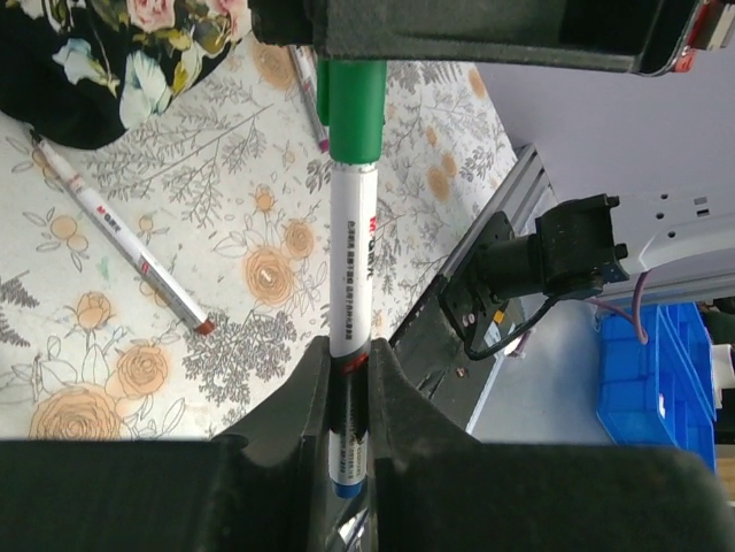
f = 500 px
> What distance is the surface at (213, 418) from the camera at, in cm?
~28.3 cm
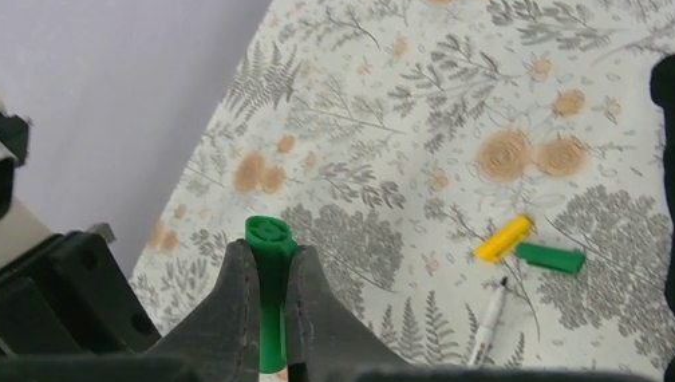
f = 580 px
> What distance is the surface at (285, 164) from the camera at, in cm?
~58.0 cm
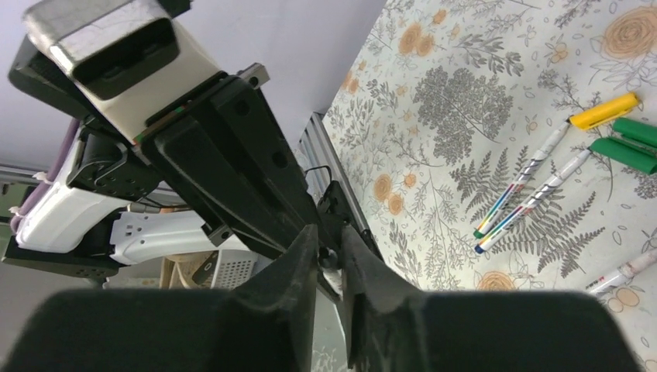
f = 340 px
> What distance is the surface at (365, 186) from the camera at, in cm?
~52.3 cm
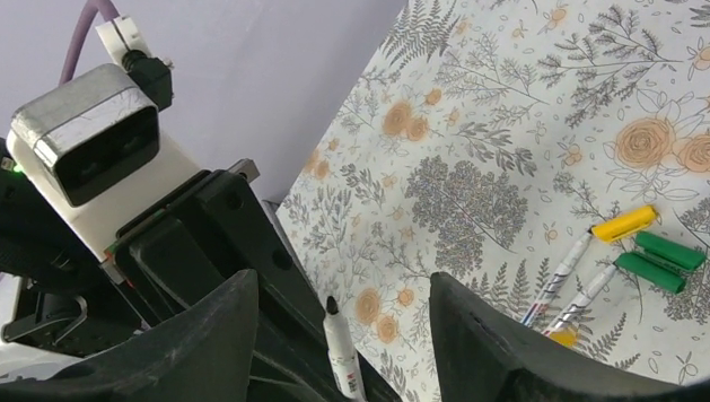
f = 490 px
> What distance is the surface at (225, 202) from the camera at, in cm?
~20.3 cm
